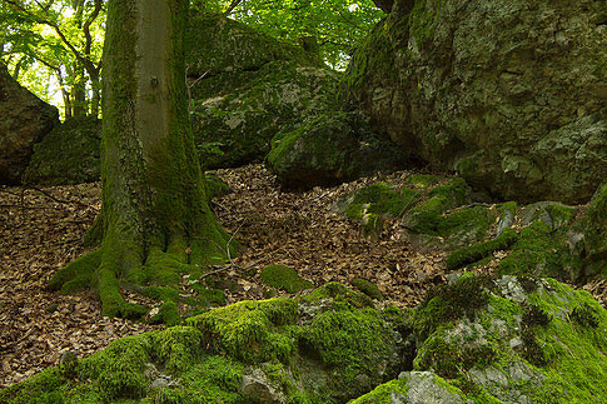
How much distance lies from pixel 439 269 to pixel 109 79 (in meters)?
5.22

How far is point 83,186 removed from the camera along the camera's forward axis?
13.0 metres

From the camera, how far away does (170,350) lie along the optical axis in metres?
3.15

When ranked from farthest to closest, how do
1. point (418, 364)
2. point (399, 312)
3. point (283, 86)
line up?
point (283, 86), point (399, 312), point (418, 364)

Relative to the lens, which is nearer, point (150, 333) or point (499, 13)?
point (150, 333)

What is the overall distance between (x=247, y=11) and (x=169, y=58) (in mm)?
12601

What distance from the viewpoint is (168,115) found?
833 centimetres

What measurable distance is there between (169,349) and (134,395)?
31 cm

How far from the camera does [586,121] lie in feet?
29.8

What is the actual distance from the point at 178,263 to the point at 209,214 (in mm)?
1104

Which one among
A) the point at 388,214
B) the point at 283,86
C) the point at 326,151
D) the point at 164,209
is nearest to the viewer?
the point at 164,209

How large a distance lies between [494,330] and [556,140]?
22.6ft

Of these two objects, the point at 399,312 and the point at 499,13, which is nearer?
the point at 399,312

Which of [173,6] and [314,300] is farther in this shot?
[173,6]

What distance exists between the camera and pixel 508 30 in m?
9.54

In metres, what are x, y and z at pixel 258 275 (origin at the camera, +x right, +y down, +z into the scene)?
(-0.60, 0.92, 7.92)

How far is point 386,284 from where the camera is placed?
7862 mm

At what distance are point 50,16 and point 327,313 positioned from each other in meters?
17.1

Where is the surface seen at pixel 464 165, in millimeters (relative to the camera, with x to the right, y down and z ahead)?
(2657, -644, 10187)

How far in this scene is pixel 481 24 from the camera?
9.82 m

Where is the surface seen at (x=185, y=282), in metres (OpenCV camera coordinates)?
(-1.46, 0.95, 7.50)

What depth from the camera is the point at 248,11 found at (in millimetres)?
20045

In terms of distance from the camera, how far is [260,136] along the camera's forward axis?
13911 mm
